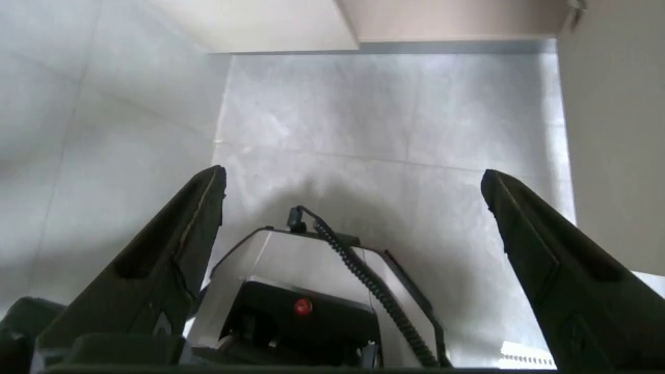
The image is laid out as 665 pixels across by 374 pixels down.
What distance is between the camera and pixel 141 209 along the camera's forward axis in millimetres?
814

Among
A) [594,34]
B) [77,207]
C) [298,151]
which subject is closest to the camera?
[594,34]

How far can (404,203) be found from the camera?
2.594 feet

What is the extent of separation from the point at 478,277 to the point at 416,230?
0.528 feet

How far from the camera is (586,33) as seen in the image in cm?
52.4

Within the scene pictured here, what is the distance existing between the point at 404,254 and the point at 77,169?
2.294 feet

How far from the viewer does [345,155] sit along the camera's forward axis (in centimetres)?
86.0

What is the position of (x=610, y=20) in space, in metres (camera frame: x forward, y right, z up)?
(0.456, 0.374, 0.222)

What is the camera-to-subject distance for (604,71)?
469 millimetres

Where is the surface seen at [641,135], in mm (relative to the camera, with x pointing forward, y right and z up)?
(383, 350, 56)

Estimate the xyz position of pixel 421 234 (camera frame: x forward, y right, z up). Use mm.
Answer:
(768, 202, -110)

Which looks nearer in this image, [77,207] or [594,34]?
[594,34]

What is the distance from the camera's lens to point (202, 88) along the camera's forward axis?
3.059ft

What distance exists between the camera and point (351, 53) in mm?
880

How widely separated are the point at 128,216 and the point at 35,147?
23.6cm

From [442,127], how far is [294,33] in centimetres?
38.5

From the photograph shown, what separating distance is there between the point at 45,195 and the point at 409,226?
72.5 cm

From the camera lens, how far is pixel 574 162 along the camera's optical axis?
1.862ft

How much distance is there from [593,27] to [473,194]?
358 mm

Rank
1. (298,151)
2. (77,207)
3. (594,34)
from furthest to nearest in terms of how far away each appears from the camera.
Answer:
1. (298,151)
2. (77,207)
3. (594,34)

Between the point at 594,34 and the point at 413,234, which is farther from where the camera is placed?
the point at 413,234

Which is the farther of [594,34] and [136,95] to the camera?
[136,95]

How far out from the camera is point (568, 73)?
58.3 centimetres
